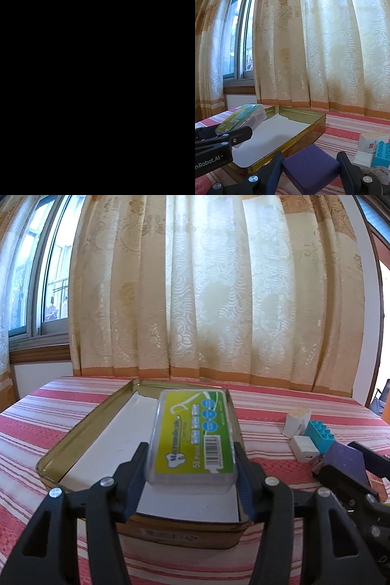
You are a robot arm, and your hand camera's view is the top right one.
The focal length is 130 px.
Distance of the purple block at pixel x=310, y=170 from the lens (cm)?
About 8.9 centimeters from the camera.

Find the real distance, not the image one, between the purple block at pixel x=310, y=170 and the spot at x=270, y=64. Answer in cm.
approx 61.0 centimeters

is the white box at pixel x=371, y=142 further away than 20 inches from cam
no

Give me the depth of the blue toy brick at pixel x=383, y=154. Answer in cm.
Looks like 16.5 centimeters.

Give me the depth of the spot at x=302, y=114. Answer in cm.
Approximately 41.6 centimeters.

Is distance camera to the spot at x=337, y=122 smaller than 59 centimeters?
yes

